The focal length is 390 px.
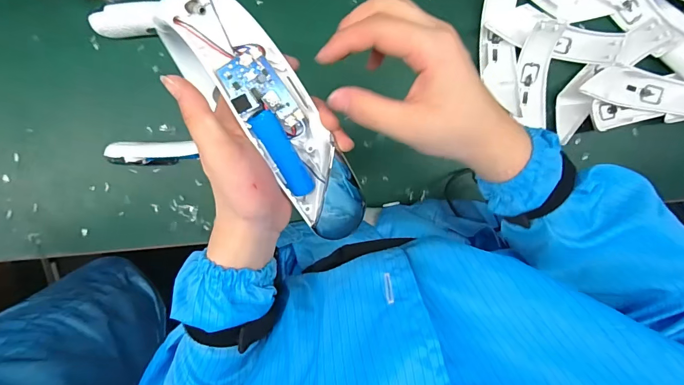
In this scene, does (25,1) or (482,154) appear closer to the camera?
(482,154)

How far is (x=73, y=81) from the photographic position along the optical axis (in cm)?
55.6

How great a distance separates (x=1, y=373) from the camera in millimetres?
456

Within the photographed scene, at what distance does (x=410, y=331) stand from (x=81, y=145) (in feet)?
1.829

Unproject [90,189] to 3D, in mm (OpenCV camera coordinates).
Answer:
(-360, -4, 563)

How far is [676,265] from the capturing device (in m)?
0.247

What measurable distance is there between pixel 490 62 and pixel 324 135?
0.366m

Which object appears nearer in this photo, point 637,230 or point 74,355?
point 637,230

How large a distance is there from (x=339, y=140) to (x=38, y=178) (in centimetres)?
52.5

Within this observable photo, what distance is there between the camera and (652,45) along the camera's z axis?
497mm

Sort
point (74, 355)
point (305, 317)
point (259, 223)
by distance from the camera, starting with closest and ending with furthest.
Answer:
point (259, 223) < point (305, 317) < point (74, 355)

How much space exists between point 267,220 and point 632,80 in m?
0.548

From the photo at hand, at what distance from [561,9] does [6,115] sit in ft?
2.571

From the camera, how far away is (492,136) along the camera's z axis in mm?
245

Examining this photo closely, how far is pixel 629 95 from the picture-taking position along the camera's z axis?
20.80 inches

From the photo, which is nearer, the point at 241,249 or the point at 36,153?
the point at 241,249

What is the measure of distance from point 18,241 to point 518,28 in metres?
0.772

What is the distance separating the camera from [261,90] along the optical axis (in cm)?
25.4

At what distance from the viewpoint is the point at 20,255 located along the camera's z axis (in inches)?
23.16

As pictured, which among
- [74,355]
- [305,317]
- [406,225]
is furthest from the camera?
[74,355]

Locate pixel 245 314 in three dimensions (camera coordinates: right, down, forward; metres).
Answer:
(-0.068, 0.087, 0.274)

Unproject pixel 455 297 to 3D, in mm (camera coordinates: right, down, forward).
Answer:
(76, 70, 254)

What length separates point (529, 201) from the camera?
0.838ft
